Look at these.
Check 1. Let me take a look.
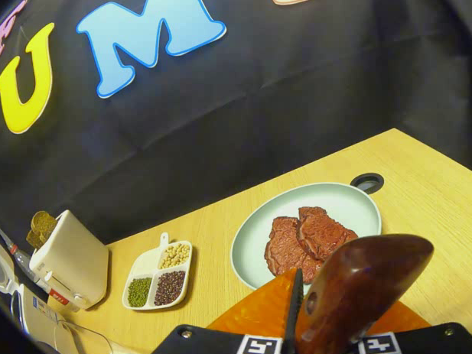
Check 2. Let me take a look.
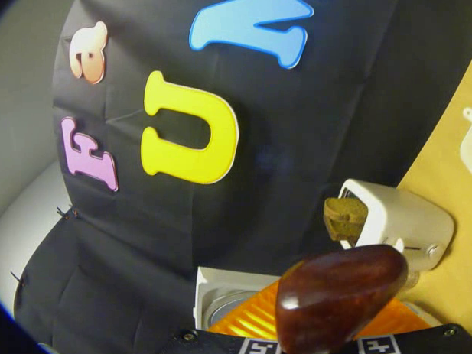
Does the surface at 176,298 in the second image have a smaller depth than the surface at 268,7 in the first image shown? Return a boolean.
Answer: false
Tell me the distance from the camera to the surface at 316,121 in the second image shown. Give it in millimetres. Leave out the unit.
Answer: 543
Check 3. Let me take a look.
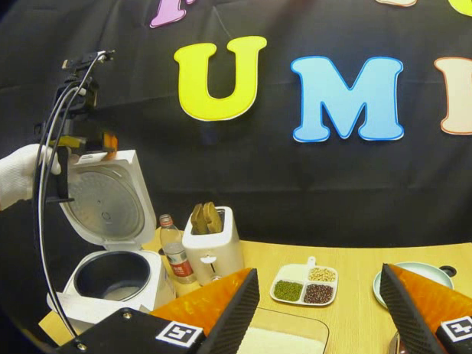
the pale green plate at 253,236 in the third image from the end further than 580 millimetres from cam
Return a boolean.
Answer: false
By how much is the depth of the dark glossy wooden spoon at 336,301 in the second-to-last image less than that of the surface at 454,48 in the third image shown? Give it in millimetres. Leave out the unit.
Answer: 404
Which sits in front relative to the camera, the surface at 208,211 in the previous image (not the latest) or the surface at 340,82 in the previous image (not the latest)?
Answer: surface at 340,82 in the previous image (not the latest)
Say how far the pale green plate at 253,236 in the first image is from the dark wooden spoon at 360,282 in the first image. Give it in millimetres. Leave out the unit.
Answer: 294
